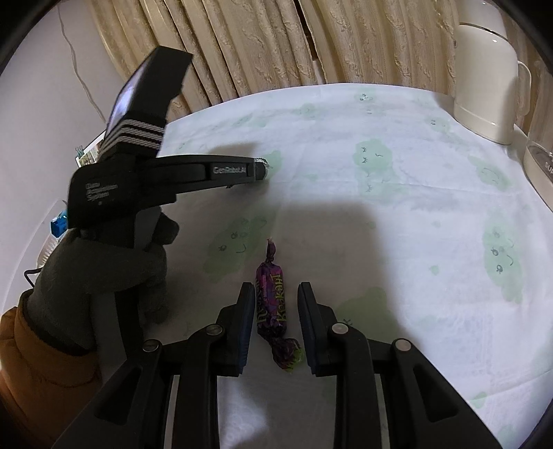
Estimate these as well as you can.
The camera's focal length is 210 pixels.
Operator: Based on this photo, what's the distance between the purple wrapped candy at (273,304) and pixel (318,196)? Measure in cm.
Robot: About 10.4 centimetres.
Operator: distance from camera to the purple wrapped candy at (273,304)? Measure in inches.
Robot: About 4.6 inches.
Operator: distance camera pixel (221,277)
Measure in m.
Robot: About 0.153 metres.
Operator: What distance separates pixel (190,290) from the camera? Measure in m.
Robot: About 0.153 metres.
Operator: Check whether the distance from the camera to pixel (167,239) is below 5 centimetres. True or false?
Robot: False.
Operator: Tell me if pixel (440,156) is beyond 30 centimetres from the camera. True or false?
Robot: False.
